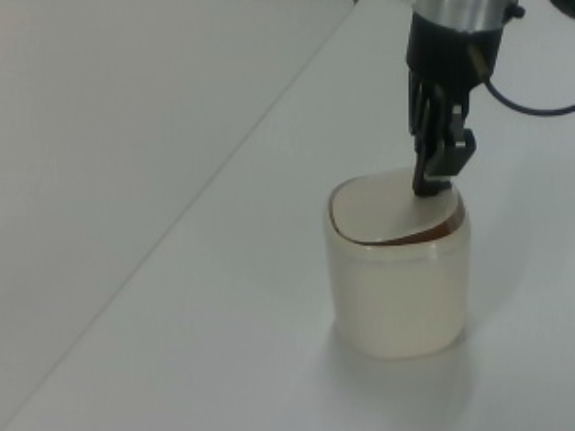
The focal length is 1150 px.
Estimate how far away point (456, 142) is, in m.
0.937
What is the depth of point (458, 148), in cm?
93.9
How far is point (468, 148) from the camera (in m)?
0.941
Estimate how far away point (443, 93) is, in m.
0.945
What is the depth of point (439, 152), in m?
0.956
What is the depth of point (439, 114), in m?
0.956
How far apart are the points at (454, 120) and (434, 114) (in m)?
0.028
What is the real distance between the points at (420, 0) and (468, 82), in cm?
7.8
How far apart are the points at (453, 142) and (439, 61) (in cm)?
6.6
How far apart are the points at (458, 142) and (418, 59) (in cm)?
7.4
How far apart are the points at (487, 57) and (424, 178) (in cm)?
13.9
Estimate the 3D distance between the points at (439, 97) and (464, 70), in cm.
4.1
